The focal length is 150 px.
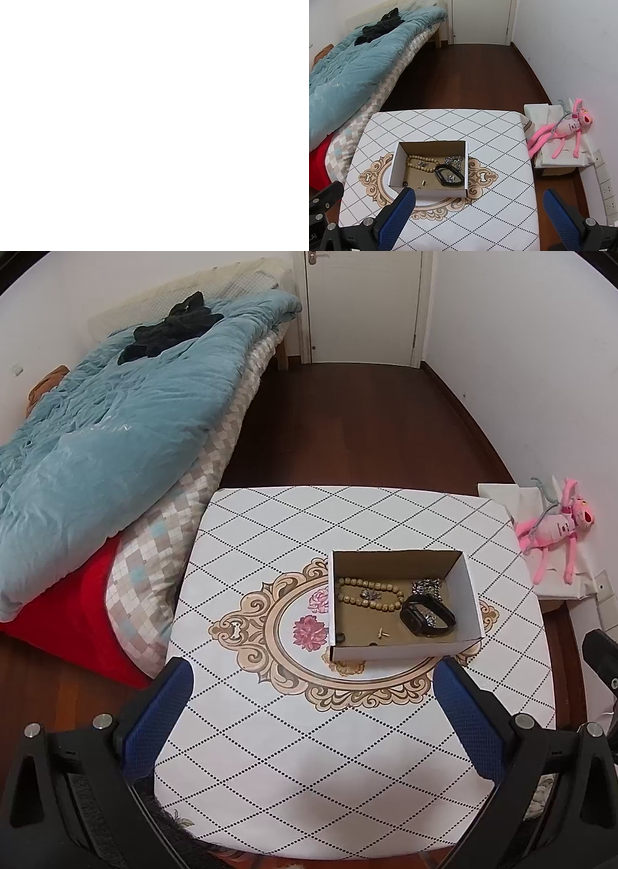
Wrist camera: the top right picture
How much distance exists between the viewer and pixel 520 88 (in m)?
1.336

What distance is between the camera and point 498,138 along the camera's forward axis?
439 mm

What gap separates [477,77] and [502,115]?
1041 millimetres

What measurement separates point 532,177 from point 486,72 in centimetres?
133.1

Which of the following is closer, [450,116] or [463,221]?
[463,221]

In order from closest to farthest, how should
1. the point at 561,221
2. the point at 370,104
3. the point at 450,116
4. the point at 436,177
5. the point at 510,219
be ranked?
the point at 561,221
the point at 510,219
the point at 436,177
the point at 450,116
the point at 370,104

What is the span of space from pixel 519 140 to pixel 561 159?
0.394 meters

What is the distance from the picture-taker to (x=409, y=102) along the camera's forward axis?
1242 mm

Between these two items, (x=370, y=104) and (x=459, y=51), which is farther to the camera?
(x=459, y=51)

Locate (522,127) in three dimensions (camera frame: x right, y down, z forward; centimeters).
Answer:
(18.7, 0.4, 46.6)

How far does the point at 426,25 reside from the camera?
1234 mm

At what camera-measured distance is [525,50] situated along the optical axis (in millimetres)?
1574

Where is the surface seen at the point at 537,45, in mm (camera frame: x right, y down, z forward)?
(686, -805, 1216)

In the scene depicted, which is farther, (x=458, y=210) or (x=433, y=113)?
(x=433, y=113)

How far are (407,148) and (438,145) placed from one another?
88 millimetres

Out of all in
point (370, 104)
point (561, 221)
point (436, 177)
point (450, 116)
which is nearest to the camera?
point (561, 221)

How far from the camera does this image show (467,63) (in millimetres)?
1650

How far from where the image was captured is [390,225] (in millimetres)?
66

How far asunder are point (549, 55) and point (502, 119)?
964mm

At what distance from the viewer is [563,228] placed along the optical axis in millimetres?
60

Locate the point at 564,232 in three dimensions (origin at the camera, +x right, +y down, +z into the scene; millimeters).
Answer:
(58, 61, 58)

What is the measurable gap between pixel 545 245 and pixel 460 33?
2472mm

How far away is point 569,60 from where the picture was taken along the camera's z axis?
76.4 cm
